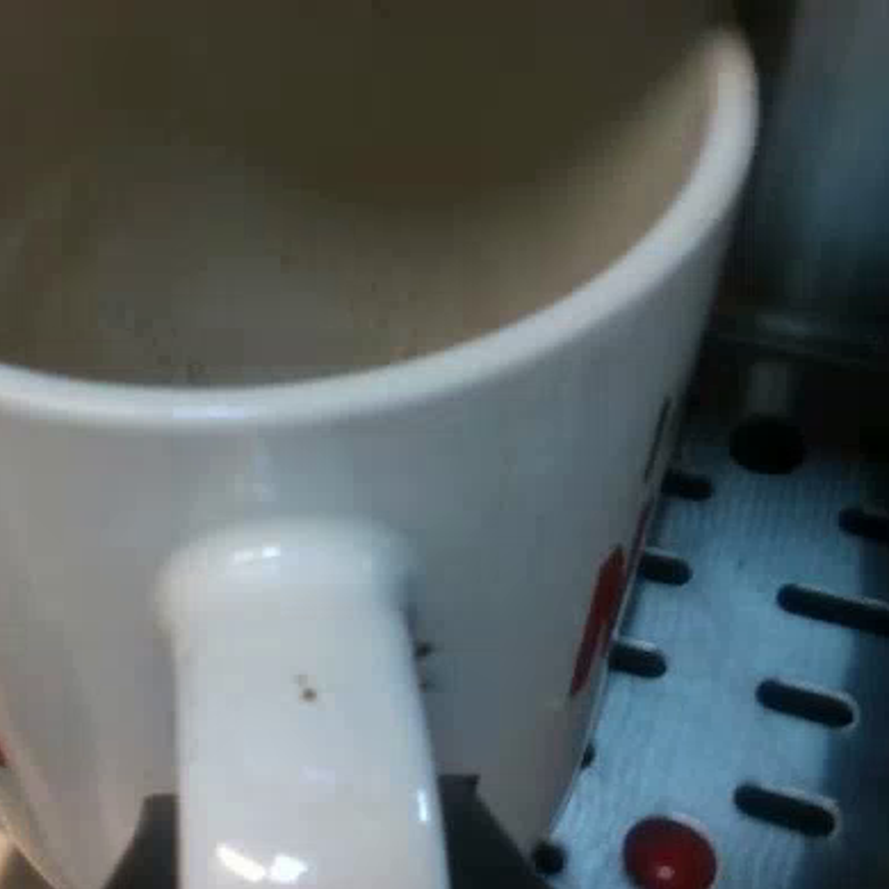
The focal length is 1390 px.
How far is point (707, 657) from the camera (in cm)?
19.0
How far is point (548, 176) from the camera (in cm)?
14.6
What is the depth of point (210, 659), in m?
0.093
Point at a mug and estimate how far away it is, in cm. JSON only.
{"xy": [235, 274], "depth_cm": 16.8}
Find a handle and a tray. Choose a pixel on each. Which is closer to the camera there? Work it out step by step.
Handle: at (304, 776), depth: about 8.5 cm
Tray: at (828, 684), depth: about 18.7 cm
Depths: 8.5 < 18.7
Closer to the camera: handle
